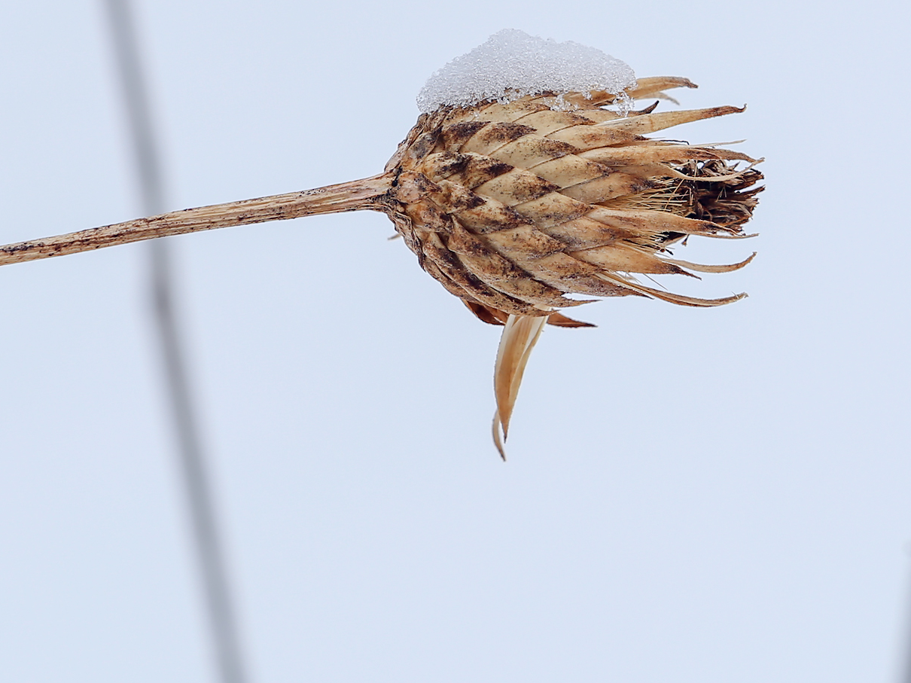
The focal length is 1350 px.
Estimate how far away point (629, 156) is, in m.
0.093
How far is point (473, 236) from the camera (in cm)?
9.2
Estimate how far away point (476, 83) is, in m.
0.097
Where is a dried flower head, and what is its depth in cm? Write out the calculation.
Location: (560, 206)
Edge pixels: (402, 235), (760, 175)
Span in the image = sqrt((760 - 402)^2 + (235 - 175)^2) = 363 px
Actual span: about 2.5 cm
Depth = focal length * actual span / span in the image = 1350 * 2.5 / 363 = 9.3 cm
